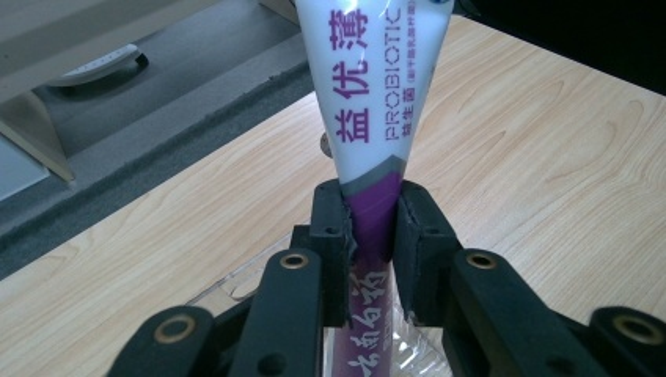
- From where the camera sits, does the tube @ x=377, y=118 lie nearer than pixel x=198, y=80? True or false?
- true
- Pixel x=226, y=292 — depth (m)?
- 0.256 meters
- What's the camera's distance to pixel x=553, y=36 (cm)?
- 110.6 centimeters
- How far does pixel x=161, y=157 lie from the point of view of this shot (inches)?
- 47.9 inches
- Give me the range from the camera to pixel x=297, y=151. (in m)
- 0.333 meters
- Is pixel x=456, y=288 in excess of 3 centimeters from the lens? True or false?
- true
